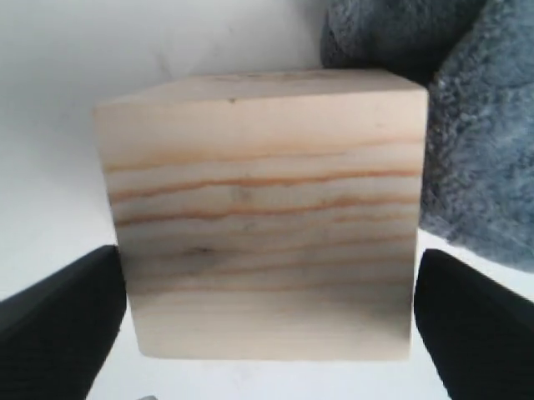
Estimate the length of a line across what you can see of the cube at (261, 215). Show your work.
Real size ≈ 7.7 cm
Opposite edges: (113, 215), (418, 215)
Apparent size = 418 - 113 = 305 px
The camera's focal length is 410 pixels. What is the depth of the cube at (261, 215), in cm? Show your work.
Depth = focal length × real size / apparent size = 410 × 7.7 / 305 = 10.4 cm
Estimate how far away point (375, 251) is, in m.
0.104
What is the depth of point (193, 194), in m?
0.103
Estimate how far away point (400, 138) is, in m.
0.094
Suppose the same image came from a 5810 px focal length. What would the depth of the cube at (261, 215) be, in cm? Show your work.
Depth = focal length × real size / apparent size = 5810 × 7.7 / 305 = 146.7 cm
